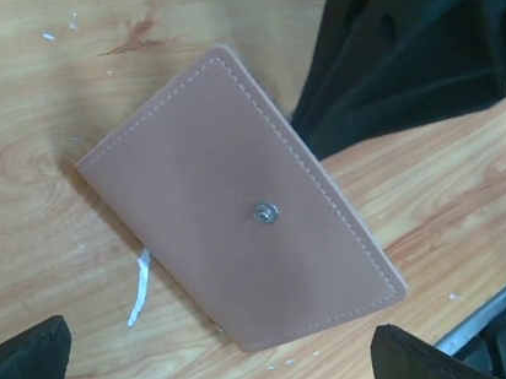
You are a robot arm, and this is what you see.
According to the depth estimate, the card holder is 0.178 m from the camera.
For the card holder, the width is 0.105 m.
